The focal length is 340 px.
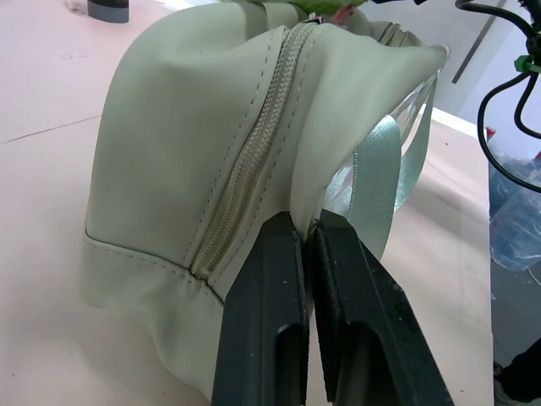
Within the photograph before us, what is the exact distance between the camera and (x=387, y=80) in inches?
3.73

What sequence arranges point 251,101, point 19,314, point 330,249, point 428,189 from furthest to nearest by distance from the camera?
point 428,189 → point 19,314 → point 251,101 → point 330,249

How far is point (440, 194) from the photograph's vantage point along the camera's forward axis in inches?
15.64

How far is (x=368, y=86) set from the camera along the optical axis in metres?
0.092

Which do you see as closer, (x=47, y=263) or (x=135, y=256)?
(x=135, y=256)

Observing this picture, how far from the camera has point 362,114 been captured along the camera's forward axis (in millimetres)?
88

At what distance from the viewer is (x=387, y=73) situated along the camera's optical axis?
0.096m

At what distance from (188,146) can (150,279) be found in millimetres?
53

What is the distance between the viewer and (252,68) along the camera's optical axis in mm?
98

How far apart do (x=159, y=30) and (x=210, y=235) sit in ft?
0.233

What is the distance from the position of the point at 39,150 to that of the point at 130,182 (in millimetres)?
202

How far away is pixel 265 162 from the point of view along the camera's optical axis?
4.00 inches

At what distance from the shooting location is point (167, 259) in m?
0.119

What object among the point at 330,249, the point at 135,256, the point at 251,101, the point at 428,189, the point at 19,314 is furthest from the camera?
the point at 428,189

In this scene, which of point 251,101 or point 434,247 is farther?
point 434,247

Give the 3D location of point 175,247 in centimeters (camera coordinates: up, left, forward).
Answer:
(-1.5, 3.5, 11.7)

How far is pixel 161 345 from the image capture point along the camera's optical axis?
0.137m

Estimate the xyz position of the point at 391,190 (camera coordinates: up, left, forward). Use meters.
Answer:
(0.005, -0.047, 0.135)

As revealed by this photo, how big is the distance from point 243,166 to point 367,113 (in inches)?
1.54

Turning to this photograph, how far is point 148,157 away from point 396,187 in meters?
0.095

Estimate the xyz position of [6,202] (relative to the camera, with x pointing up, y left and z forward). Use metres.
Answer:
(0.000, 0.174, 0.212)

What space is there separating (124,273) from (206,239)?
4.1 centimetres

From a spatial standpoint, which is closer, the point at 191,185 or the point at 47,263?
the point at 191,185
